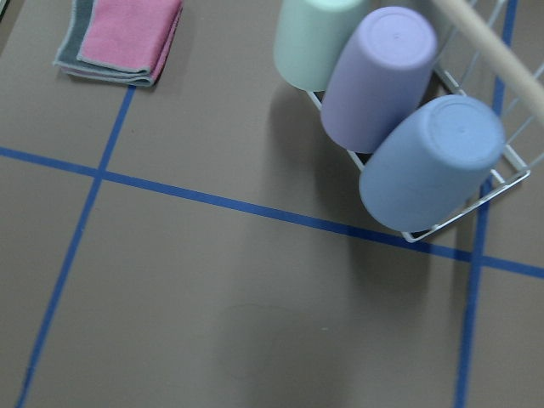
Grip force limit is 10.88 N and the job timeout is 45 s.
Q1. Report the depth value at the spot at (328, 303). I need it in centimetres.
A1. ~37.8 cm

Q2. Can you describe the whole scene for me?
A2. Three pastel cups, in pale green, lavender and light blue, sit tilted upside down in a white wire rack at the upper right. The grey-brown surface beneath is marked with crossing blue lines. Folded cloths, a pink one on top of a grey one, lie near the upper left.

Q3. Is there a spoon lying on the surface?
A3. No, there is no spoon in view.

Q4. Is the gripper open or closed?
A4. Can't tell; no gripper is visible

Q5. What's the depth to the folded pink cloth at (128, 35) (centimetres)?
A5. ~46.8 cm

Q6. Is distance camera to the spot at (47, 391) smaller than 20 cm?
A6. no

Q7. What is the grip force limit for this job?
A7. 10.88 N

